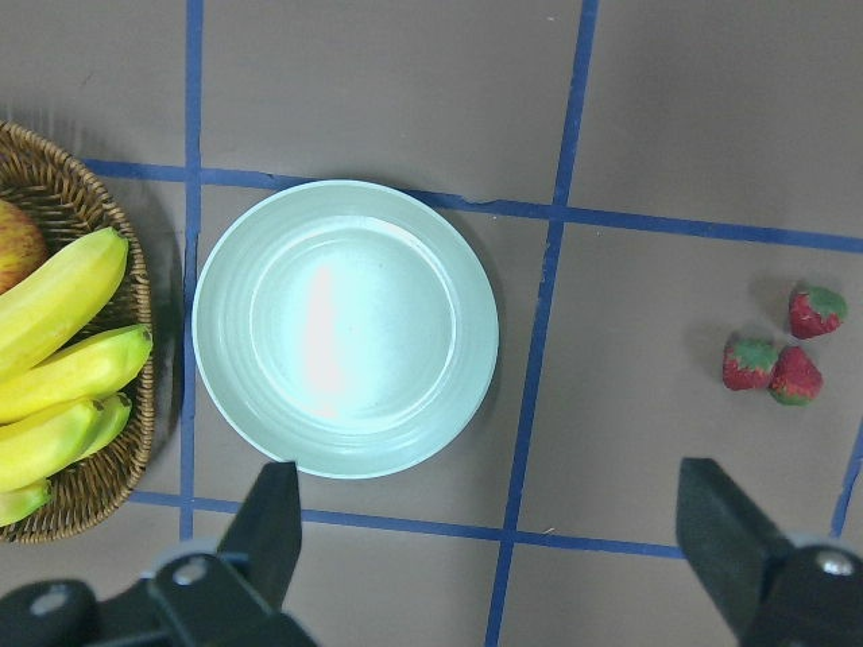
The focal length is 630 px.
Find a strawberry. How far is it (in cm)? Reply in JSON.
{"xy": [816, 309], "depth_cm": 39.9}
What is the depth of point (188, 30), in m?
0.387
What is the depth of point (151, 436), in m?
0.415
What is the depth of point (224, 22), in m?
0.386
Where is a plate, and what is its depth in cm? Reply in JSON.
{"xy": [345, 313], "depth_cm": 42.2}
